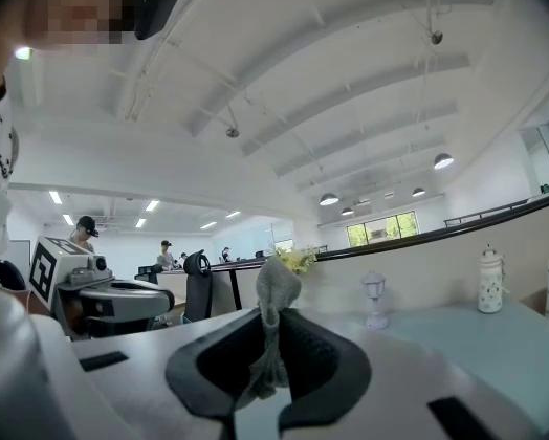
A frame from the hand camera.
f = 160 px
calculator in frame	False
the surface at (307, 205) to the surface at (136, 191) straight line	5.12 m
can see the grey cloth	True
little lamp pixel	(374, 298)
